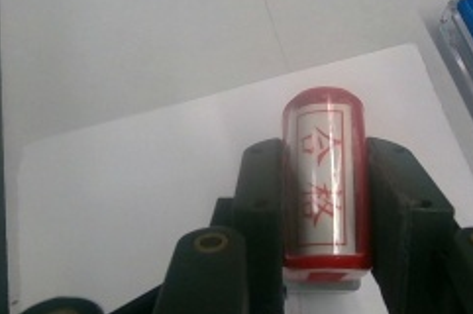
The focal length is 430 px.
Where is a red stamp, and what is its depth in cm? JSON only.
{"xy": [322, 185], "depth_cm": 9.3}
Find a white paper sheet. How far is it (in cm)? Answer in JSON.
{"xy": [136, 201], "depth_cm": 14.1}
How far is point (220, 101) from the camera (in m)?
0.154
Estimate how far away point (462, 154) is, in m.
0.144
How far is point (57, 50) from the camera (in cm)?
16.8
